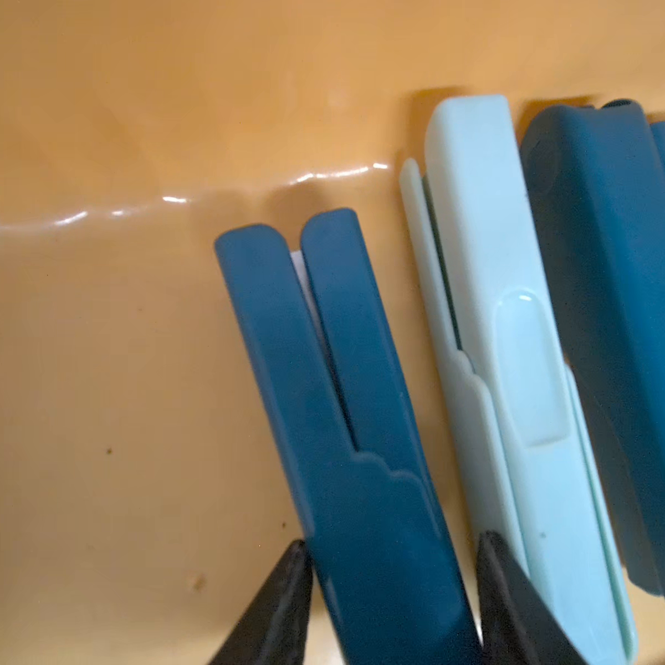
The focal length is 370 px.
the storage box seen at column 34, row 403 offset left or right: 0.089 metres left
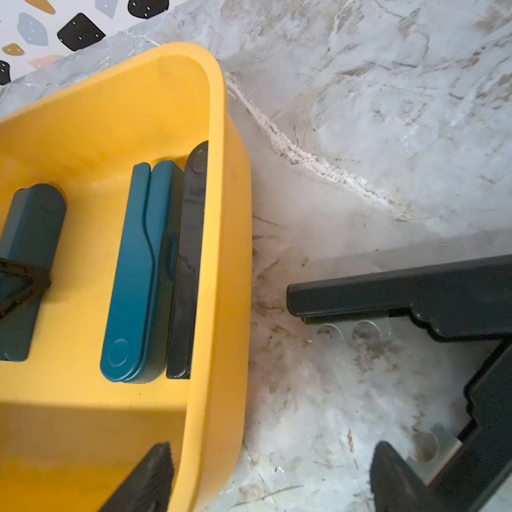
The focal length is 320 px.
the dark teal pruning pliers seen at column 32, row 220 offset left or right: 0.198 metres left
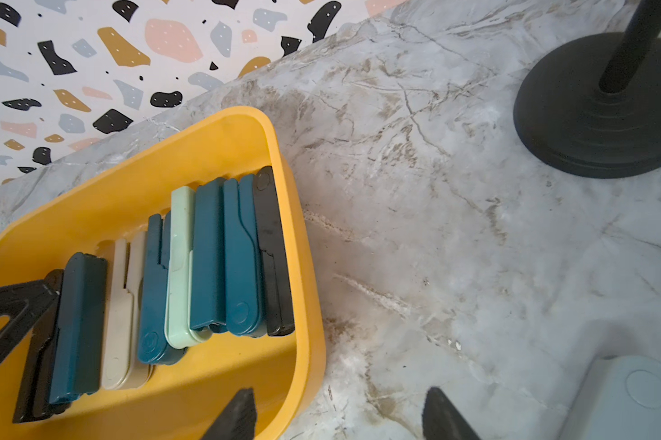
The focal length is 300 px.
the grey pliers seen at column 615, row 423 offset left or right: 0.138 metres right
